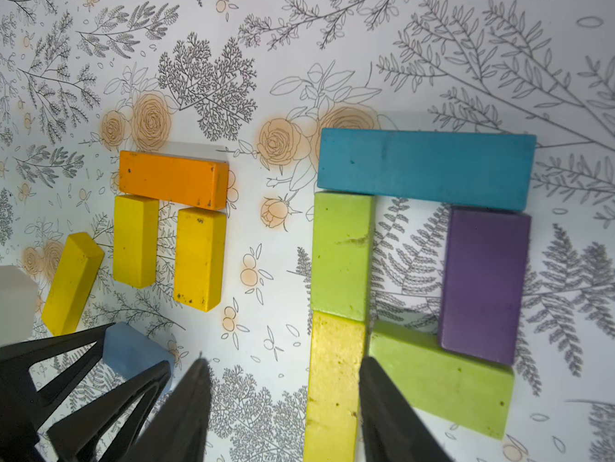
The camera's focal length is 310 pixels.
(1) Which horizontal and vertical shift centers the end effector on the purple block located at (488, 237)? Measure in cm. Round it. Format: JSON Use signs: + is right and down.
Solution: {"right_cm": 9, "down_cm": -2}
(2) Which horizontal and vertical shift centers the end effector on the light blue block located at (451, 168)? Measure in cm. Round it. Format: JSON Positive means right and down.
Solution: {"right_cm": 7, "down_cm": -4}
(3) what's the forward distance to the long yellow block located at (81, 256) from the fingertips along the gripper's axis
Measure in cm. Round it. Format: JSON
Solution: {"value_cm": 14}
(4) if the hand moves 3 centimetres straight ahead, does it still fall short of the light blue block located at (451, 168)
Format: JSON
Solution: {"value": true}
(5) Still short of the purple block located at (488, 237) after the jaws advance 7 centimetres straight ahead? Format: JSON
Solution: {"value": false}
